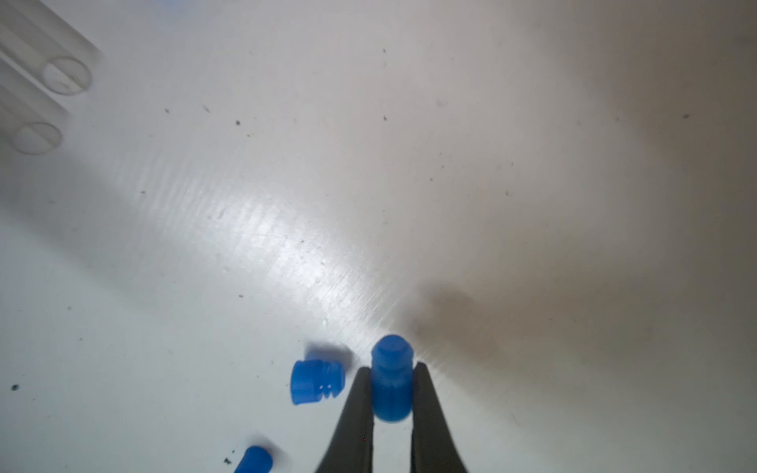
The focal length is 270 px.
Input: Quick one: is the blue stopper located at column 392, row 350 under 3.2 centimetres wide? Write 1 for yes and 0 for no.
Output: 1
